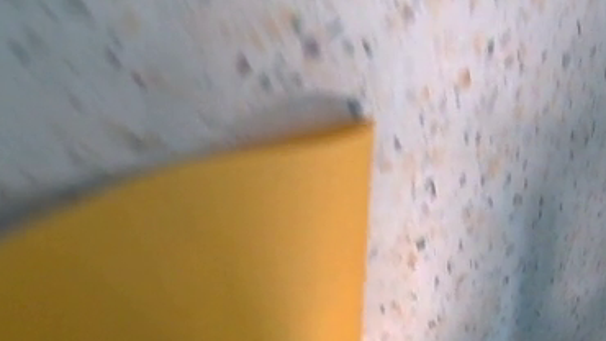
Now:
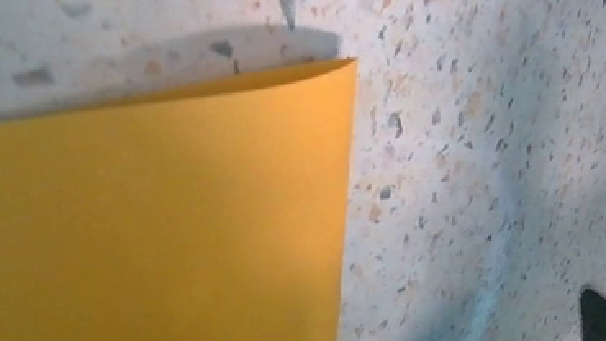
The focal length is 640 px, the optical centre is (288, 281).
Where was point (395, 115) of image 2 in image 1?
[430, 179]
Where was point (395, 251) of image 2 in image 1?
[427, 291]
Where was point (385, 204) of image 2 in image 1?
[421, 252]
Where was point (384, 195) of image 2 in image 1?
[419, 245]
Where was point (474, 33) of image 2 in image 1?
[494, 111]
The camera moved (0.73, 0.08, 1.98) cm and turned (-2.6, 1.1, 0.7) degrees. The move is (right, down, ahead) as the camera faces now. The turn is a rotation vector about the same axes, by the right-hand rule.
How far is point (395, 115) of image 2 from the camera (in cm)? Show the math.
Same point in image 1: (430, 179)
Lens distortion: small
Without the rotation = (430, 179) rotated by (2.6, -1.1, -0.7) degrees = (417, 148)
Parallax in y = 148 - 115 = 33 px
Pixels from centre = 148 - 281 = -133 px
Depth = (focal length * move down - pixels from centre * move ahead) / parallax = (640 * 0.08 - (-133) * 1.98) / 33 = (51.2 - (-263.34)) / 33 = 314.54 / 33 = 9.5 cm
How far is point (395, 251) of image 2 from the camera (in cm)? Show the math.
Same point in image 1: (427, 291)
Lens distortion: small
Without the rotation = (427, 291) rotated by (2.6, -1.1, -0.7) degrees = (414, 260)
Parallax in x = 414 - 395 = 19 px
Pixels from centre = 414 - 288 = 126 px
Depth = (focal length * move right - pixels from centre * move ahead) / parallax = (640 * 0.73 - 126 * 1.98) / 19 = (467.2 - 249.48) / 19 = 217.72 / 19 = 11.5 cm
